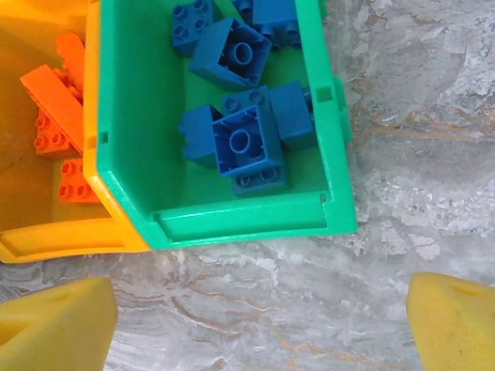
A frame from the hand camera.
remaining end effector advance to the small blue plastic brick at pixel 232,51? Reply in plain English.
15.4 centimeters.
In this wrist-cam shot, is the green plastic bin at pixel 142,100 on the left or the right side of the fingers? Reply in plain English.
Hmm, left.
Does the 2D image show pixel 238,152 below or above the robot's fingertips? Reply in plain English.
Pixel 238,152 appears above the robot's fingertips in the 2D image.
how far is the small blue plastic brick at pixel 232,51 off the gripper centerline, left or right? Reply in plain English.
1.5 centimeters left, roughly.
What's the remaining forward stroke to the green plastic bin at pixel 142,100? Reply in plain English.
Around 14.5 centimeters to go.
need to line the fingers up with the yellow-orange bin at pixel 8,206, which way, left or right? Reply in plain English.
Confirmed: left.
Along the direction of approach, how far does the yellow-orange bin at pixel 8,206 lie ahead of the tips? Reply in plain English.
The yellow-orange bin at pixel 8,206: 14.6 centimeters.
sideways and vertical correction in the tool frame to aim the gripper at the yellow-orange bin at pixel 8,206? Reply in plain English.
It's 17.5 centimeters left and 6.9 centimeters down.
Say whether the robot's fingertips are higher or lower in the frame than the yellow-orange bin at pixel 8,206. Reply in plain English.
In the frame, the robot's fingertips appear lower than the yellow-orange bin at pixel 8,206.
